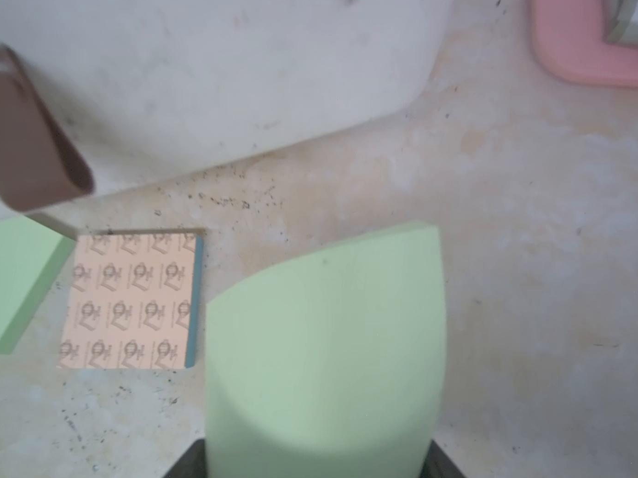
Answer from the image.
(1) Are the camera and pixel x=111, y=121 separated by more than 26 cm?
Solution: No.
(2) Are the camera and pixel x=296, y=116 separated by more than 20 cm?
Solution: No.
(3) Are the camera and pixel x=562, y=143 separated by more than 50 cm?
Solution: No.
